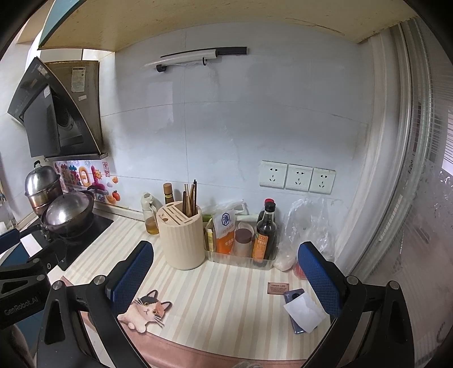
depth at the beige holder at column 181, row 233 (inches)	19.0
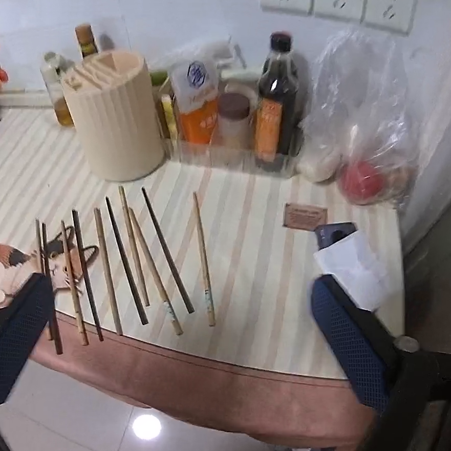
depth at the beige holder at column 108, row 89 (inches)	17.1
